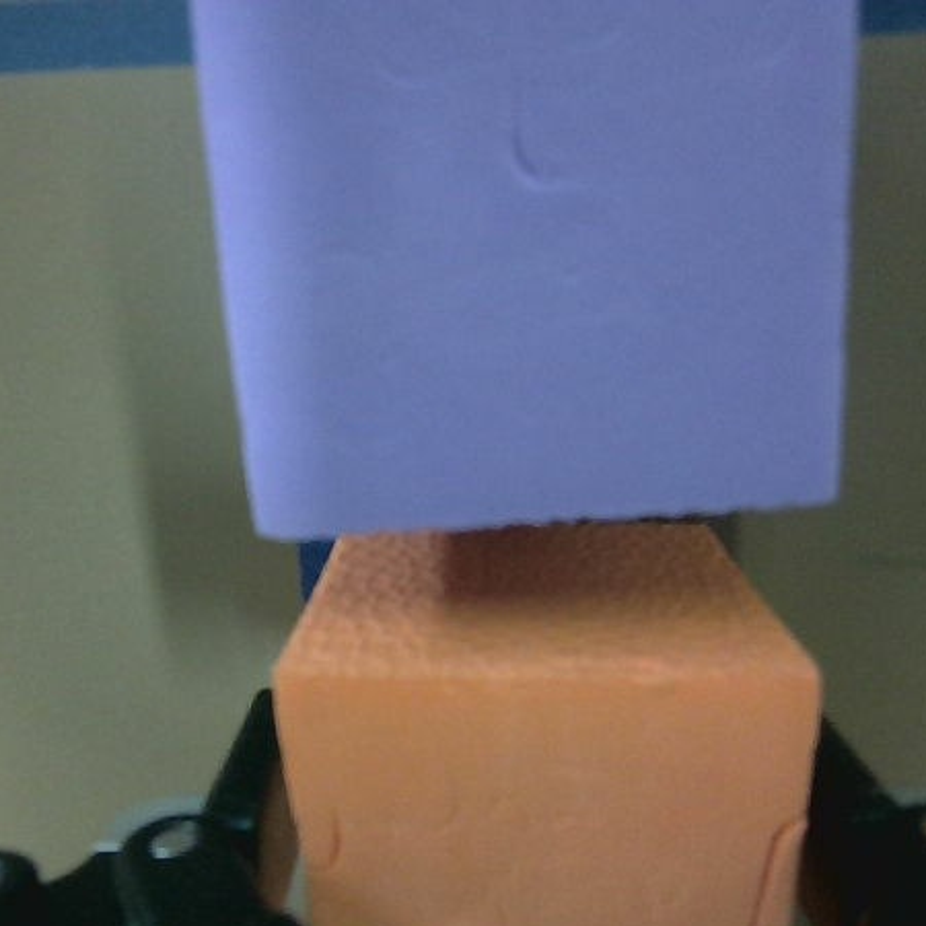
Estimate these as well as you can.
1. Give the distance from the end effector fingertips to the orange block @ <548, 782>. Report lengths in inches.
2
